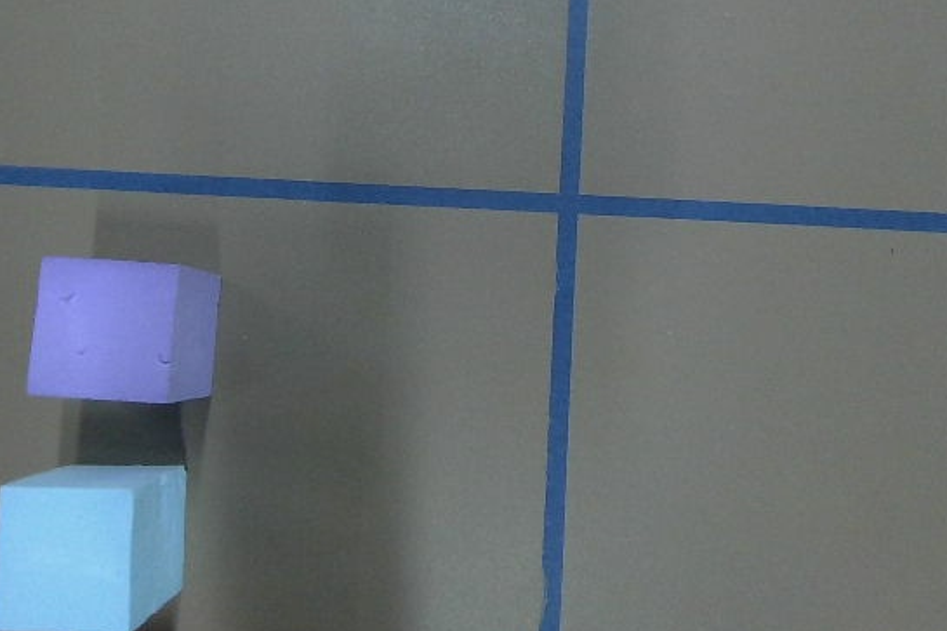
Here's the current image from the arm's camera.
To pick up the purple block located at (124, 331), how wide is it across in millimetres? No need to be exact. Tell me briefly.
Answer:
Approximately 79 mm.
